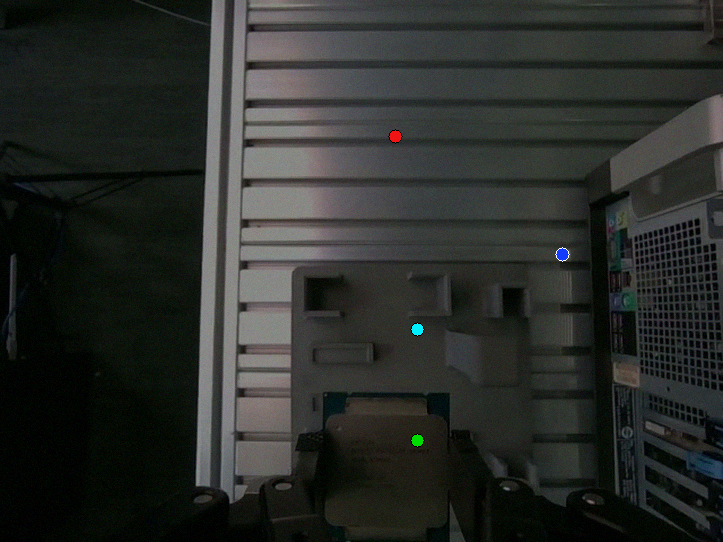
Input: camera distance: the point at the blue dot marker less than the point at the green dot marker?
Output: no
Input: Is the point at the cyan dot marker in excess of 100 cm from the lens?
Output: no
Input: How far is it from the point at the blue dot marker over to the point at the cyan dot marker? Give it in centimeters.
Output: 15.5 cm
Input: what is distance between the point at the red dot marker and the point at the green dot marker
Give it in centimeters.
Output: 34.1 cm
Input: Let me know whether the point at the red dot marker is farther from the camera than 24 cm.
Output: yes
